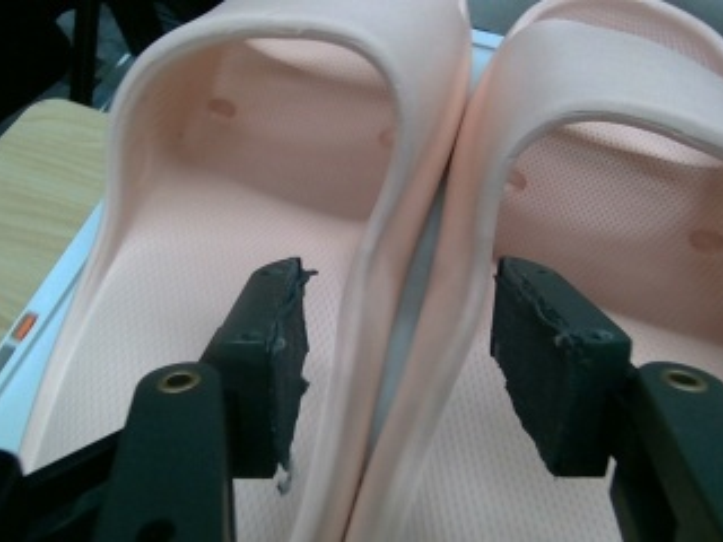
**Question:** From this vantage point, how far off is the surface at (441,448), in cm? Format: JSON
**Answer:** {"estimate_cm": 12.3}

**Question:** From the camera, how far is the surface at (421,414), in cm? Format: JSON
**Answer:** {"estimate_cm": 12.4}

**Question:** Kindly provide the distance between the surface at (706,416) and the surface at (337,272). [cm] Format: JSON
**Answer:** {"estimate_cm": 10.5}

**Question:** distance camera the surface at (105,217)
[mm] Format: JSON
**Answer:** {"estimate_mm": 149}

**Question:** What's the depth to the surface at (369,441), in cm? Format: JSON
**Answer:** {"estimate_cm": 13.6}

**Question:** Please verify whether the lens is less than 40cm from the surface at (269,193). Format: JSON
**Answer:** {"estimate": true}

